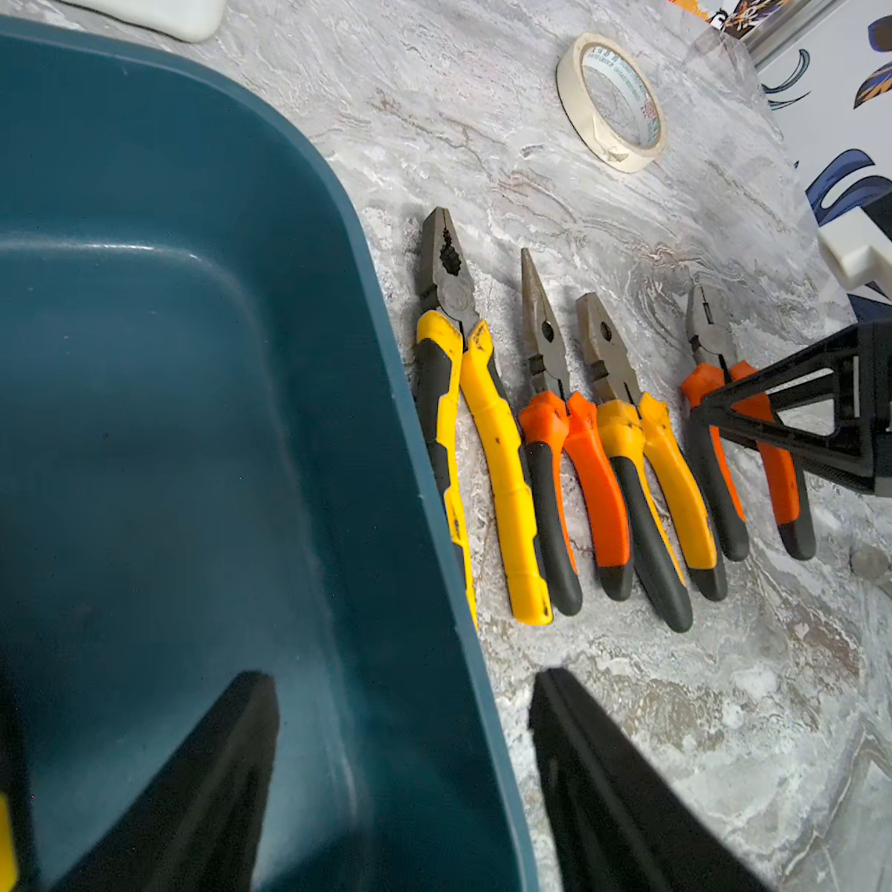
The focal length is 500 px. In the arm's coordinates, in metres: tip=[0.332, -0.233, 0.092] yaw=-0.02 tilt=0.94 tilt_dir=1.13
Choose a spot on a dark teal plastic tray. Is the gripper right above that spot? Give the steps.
Dark teal plastic tray: pixel (85, 236)
Where the gripper would land: (290, 672)
Offset right in the picture ≈ -0.077 m
Offset up in the picture ≈ 0.122 m
Picture right, in the arm's axes = (cos(yaw), sin(yaw)) = (cos(-0.02), sin(-0.02)) = (1.000, -0.020)
Picture up, in the arm's axes = (-sin(yaw), cos(yaw)) = (0.020, 1.000)
Move = offset right × picture right + offset up × picture up = -0.077 × (1.000, -0.020) + 0.122 × (0.020, 1.000) = (-0.075, 0.124) m
New position = tip + move = (0.332, -0.233) + (-0.075, 0.124) = (0.257, -0.109) m
Length of the move = √((-0.075)² + 0.124²) = 0.145 m
Lined up (within 0.02 m)? 0.145 ≥ 0.02, so no
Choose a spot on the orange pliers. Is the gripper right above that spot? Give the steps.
Orange pliers: pixel (561, 416)
Where the gripper would land: (290, 672)
Offset right in the picture ≈ 0.112 m
Offset up in the picture ≈ 0.094 m
Picture right, in the arm's axes = (cos(yaw), sin(yaw)) = (cos(-0.02), sin(-0.02)) = (1.000, -0.020)
Picture up, in the arm's axes = (-sin(yaw), cos(yaw)) = (0.020, 1.000)
Move = offset right × picture right + offset up × picture up = 0.112 × (1.000, -0.020) + 0.094 × (0.020, 1.000) = (0.114, 0.092) m
New position = tip + move = (0.332, -0.233) + (0.114, 0.092) = (0.446, -0.141) m
Length of the move = √(0.114² + 0.092²) = 0.146 m
Lined up (within 0.02 m)? 0.146 ≥ 0.02, so no
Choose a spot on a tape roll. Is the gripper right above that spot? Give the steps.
Tape roll: pixel (596, 53)
Where the gripper would land: (290, 672)
Offset right in the picture ≈ 0.193 m
Offset up in the picture ≈ 0.373 m
Picture right, in the arm's axes = (cos(yaw), sin(yaw)) = (cos(-0.02), sin(-0.02)) = (1.000, -0.020)
Picture up, in the arm's axes = (-sin(yaw), cos(yaw)) = (0.020, 1.000)
Move = offset right × picture right + offset up × picture up = 0.193 × (1.000, -0.020) + 0.373 × (0.020, 1.000) = (0.200, 0.369) m
New position = tip + move = (0.332, -0.233) + (0.200, 0.369) = (0.532, 0.136) m
Length of the move = √(0.200² + 0.369²) = 0.420 m
Lined up (within 0.02 m)? 0.420 ≥ 0.02, so no
